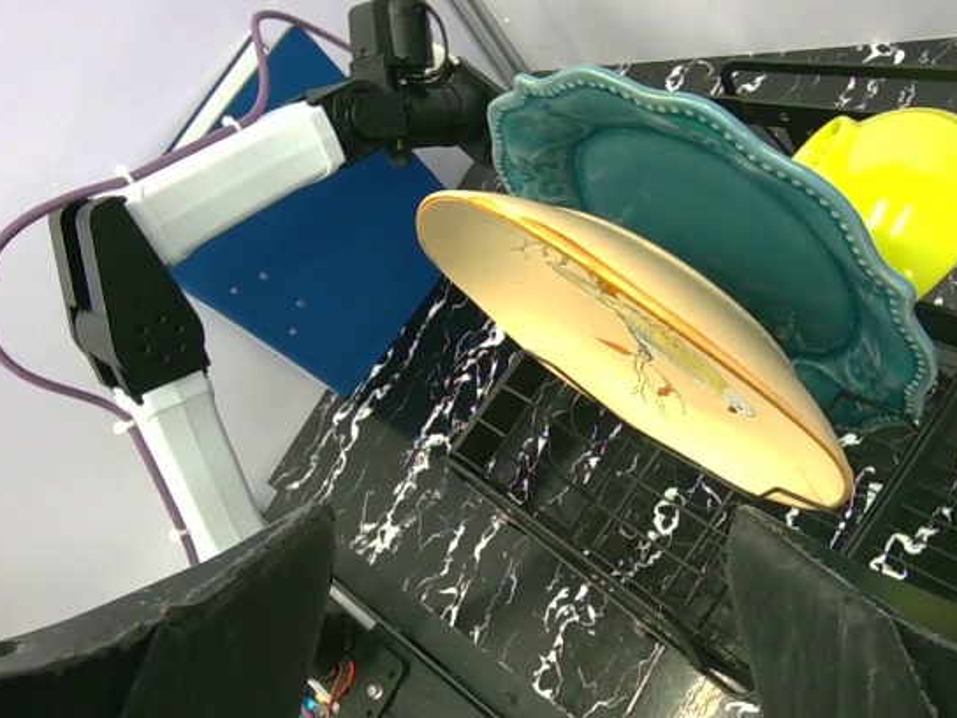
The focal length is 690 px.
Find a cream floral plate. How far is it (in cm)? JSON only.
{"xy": [650, 345], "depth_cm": 29.1}
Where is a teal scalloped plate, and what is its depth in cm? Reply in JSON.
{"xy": [718, 212], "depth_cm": 24.5}
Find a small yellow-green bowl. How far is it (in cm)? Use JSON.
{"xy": [913, 173], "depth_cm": 26.8}
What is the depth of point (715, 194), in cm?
23.7
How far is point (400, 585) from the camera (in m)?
0.697
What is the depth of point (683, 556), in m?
0.551
